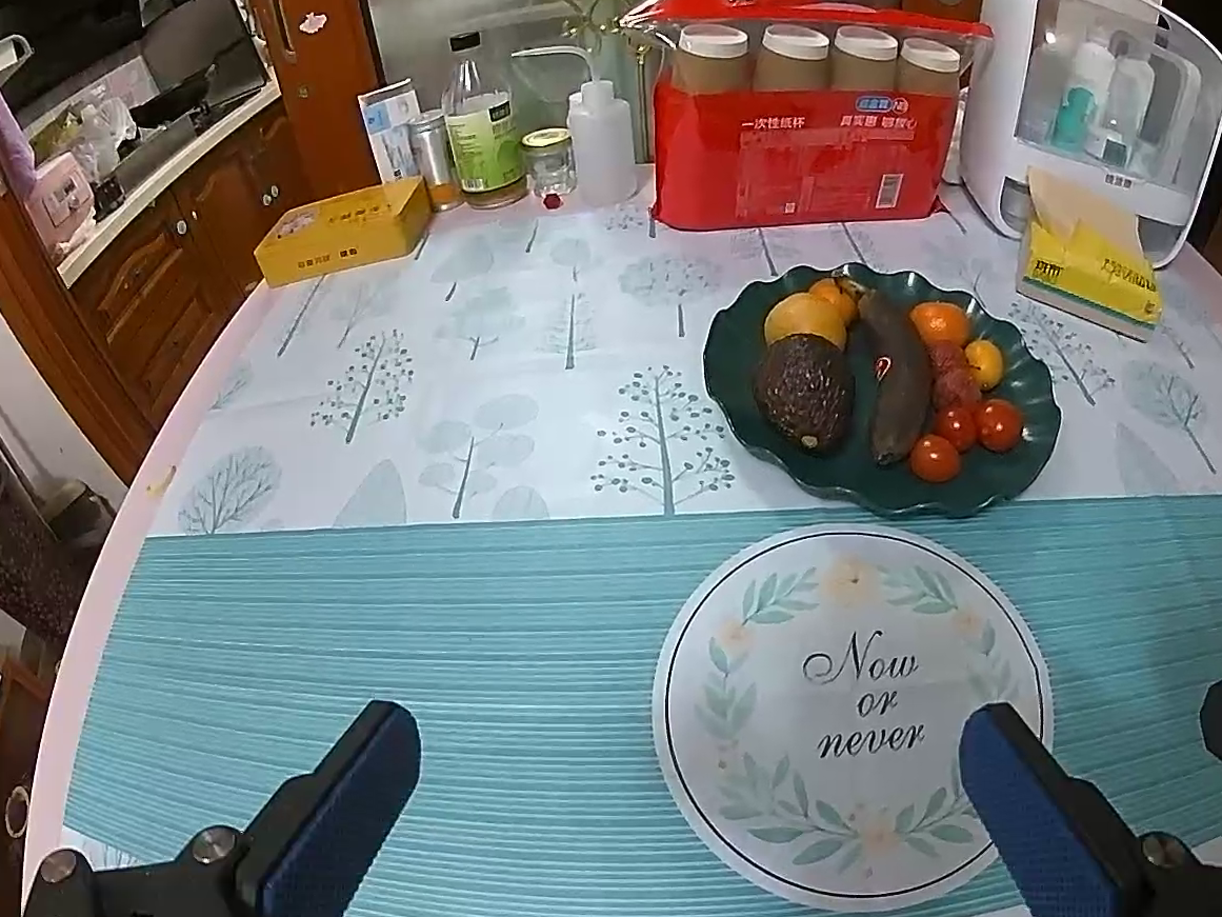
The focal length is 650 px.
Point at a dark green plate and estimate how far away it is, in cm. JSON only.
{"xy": [736, 345], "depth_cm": 42.4}
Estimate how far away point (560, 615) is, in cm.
33.0
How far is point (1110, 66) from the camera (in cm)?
43.1
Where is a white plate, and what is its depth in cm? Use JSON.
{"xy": [823, 674], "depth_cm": 30.6}
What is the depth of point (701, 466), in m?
0.386
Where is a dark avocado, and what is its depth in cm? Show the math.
Position in the image: (805, 389)
Opposite edges: (758, 366), (851, 412)
Apparent span = sqrt((851 - 758)^2 + (412 - 366)^2) = 104 px
Real span ≈ 5.9 cm
Depth = focal length * real span / apparent span = 650 * 5.9 / 104 = 36.9 cm
